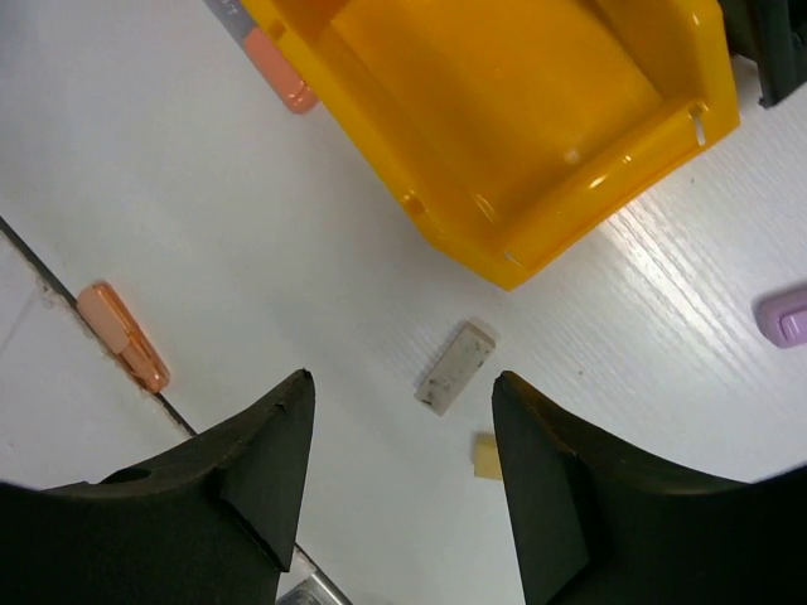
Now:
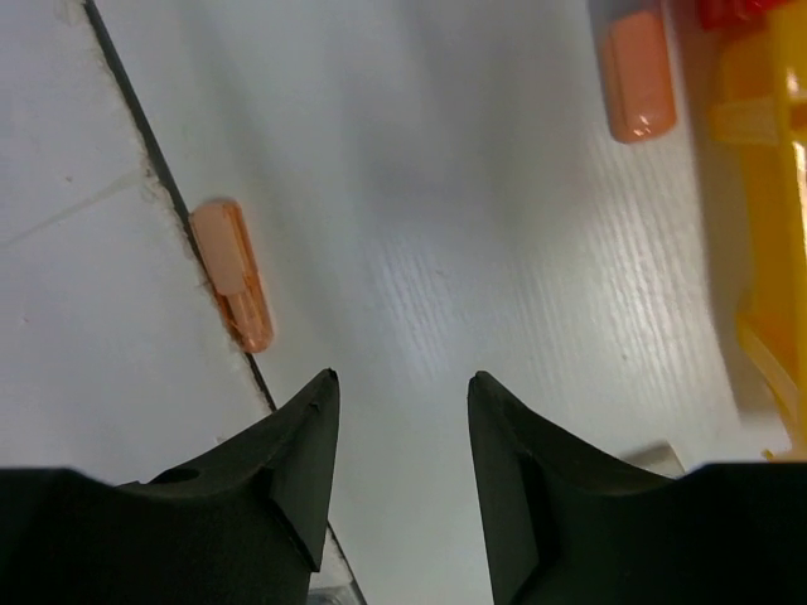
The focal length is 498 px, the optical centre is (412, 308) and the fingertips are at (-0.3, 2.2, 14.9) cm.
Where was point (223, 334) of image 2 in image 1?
[133, 386]
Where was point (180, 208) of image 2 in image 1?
[73, 303]
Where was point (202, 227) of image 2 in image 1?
[86, 308]
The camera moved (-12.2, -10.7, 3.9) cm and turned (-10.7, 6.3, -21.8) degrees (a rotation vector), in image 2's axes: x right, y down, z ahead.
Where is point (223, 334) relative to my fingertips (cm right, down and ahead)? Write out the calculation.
In image 1: (133, 386)
Lens distortion: small
With the camera's turn undone = (133, 386) rotated by (10.7, -6.3, 21.8) degrees = (62, 168)
Parallax in y = 168 - 334 = -166 px
Pixels from centre = 168 - 308 = -140 px
Depth = (focal length × move down - pixels from centre × move ahead) / parallax = (498 × (-10.7) - (-140) × 3.9) / (-166) = (-5328.6 - (-546)) / (-166) = -4782.6 / (-166) = 28.8 cm
Right of the camera = (x - centre x) × depth / focal length = (223 - 412) × 28.8 / 498 = -10.9 cm
Down from the camera = (y - centre y) × depth / focal length = (334 - 308) × 28.8 / 498 = 1.5 cm
From the fingertips = (right, down, depth) - fingertips = (-10.9, 1.5, 28.8) - (-0.3, 2.2, 14.9) = (-10.6, -0.7, 13.9) cm
Between the fingers? no
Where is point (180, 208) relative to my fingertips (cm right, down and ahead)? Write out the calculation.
In image 1: (73, 303)
Lens distortion: small
With the camera's turn undone = (73, 303) rotated by (10.7, -6.3, 21.8) degrees = (18, 50)
Parallax in x = 18 - 180 = -162 px
Pixels from centre = 18 - 412 = -394 px
Depth = (focal length × move right - pixels from centre × move ahead) / parallax = (498 × (-12.2) - (-394) × 3.9) / (-162) = (-6075.6 - (-1536.6)) / (-162) = -4539 / (-162) = 28.0 cm
Right of the camera ≈ -13.2 cm
Down from the camera ≈ -5.7 cm
From the fingertips = (right, down, depth) - fingertips = (-13.2, -5.7, 28.0) - (-0.3, 2.2, 14.9) = (-12.9, -7.9, 13.1) cm
Between the fingers? no
